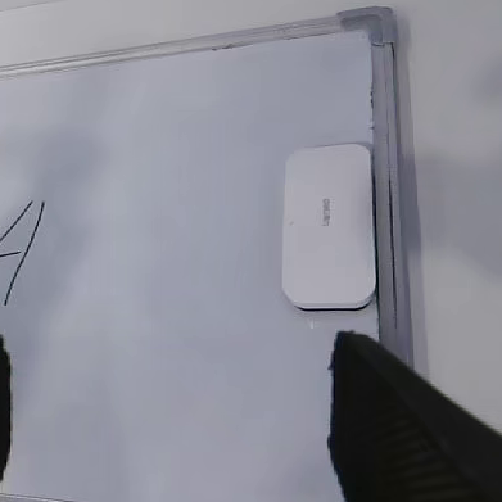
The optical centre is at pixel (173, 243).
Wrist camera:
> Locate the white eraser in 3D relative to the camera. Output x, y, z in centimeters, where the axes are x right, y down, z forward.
(11.2, 0.5, 45.4)
